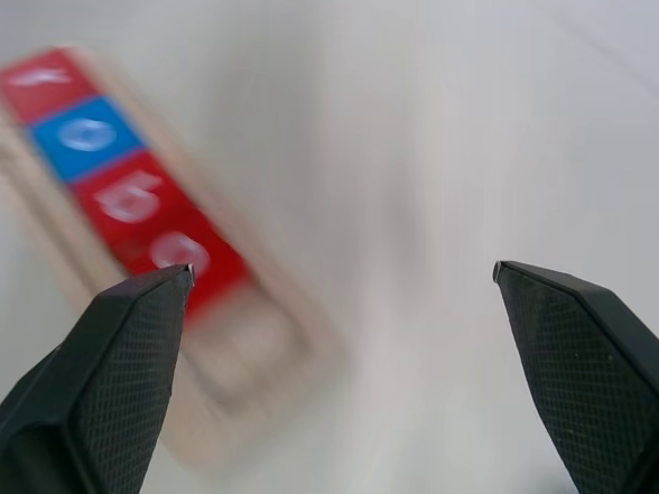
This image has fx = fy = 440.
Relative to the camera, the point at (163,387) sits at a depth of 3 in.
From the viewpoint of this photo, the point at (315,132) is 8 in away.
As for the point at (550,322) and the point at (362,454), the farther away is the point at (362,454).
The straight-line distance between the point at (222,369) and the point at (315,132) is 4 in.
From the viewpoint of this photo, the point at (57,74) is 8 in away.
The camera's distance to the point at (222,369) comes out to 6 in.
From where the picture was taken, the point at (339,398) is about 6 in away.
